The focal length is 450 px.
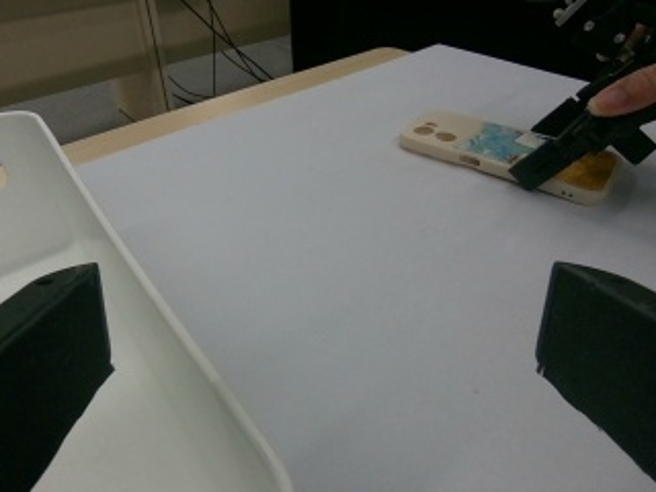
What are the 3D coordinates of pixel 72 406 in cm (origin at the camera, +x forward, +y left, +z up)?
(7.4, 4.5, -2.8)

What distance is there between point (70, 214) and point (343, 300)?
0.576 feet

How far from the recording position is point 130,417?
0.203m

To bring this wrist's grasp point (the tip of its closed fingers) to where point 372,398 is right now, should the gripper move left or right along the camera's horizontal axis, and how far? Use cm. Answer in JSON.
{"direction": "right", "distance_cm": 2.2}

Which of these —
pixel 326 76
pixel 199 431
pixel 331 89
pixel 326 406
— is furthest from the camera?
pixel 326 76

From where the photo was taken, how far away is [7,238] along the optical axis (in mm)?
263

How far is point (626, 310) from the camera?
0.249ft

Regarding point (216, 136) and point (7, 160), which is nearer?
point (7, 160)

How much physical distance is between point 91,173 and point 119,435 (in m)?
0.257

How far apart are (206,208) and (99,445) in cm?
18.8

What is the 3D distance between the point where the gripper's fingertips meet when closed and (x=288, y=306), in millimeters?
152

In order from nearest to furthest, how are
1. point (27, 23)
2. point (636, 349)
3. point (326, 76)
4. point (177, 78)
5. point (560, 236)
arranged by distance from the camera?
point (636, 349)
point (560, 236)
point (326, 76)
point (27, 23)
point (177, 78)

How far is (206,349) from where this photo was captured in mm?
235

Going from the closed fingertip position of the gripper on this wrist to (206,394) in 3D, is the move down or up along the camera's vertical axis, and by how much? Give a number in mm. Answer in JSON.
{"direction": "down", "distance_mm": 36}

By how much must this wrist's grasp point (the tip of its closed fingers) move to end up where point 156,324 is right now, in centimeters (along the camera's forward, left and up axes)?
(3.3, 5.7, -1.9)

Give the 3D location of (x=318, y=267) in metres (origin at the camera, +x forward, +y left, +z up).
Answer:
(0.288, 0.007, -0.014)

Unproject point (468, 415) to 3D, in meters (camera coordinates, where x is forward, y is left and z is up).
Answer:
(0.215, -0.065, -0.079)

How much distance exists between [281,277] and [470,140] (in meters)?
0.225

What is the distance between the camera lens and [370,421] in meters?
0.209

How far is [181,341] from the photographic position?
0.127m

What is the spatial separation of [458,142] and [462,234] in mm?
114

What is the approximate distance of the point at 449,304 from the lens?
0.269 metres

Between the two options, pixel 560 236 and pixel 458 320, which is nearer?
pixel 458 320

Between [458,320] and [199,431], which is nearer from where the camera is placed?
[199,431]

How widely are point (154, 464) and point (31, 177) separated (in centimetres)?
18.4

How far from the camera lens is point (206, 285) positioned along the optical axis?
27.1 cm

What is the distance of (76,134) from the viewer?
190.8 cm
